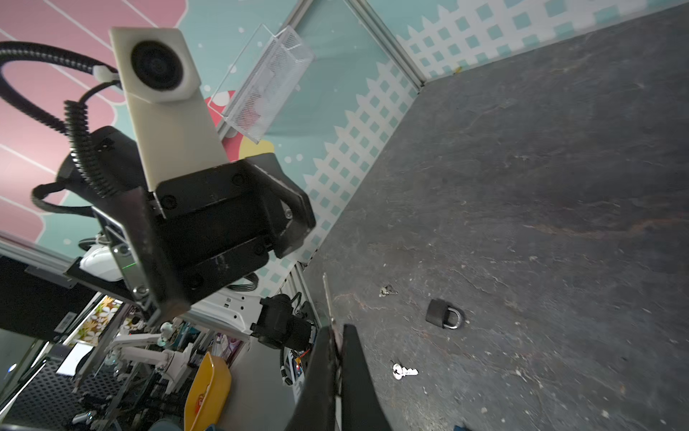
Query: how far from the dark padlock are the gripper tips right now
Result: 30.9 cm
